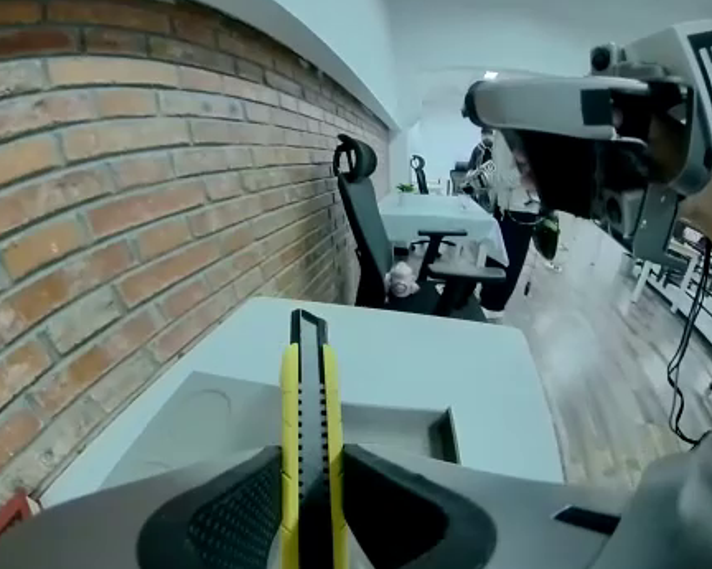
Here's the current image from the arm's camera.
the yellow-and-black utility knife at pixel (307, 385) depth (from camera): 11.4 centimetres.
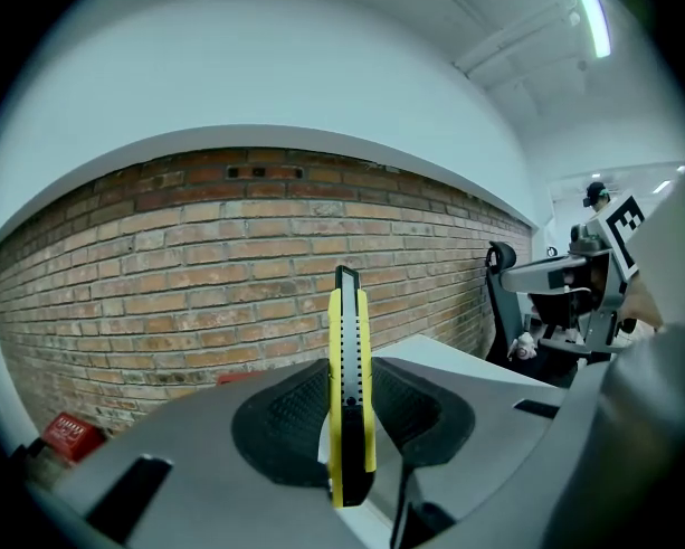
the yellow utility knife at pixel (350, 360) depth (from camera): 9.7 centimetres.
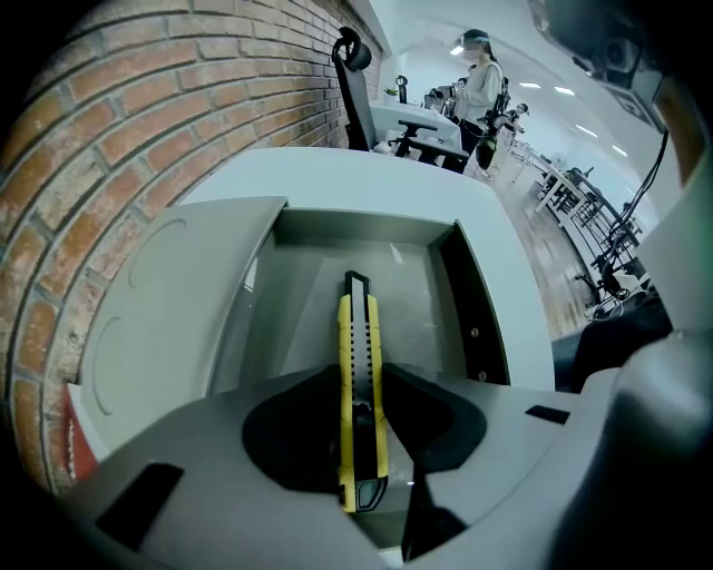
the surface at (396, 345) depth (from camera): 12.0 centimetres.
